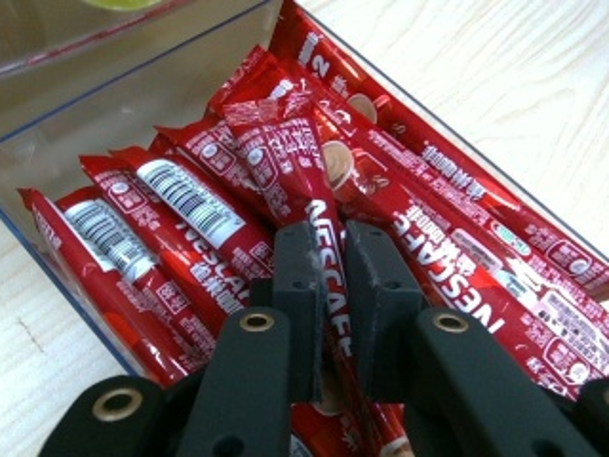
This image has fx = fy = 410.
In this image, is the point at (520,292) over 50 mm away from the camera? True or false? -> true
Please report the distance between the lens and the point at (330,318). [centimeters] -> The camera is 9 cm from the point at (330,318).
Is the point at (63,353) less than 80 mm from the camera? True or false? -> false
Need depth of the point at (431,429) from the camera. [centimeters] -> The depth is 7 cm.
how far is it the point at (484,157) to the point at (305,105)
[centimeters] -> Around 16 cm.
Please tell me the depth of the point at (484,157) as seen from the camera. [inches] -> Maybe 9 in.
